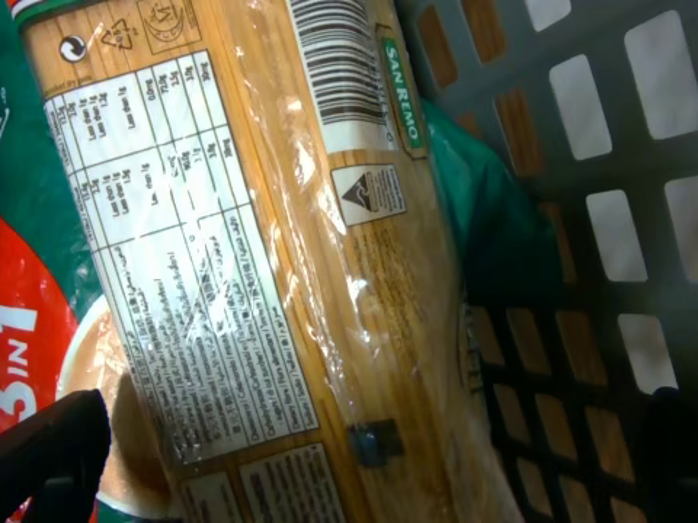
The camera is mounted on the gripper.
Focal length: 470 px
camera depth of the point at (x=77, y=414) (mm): 88
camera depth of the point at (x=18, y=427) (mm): 81
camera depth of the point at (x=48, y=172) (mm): 134
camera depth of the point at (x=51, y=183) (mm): 134
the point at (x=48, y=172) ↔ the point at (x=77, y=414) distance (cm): 8
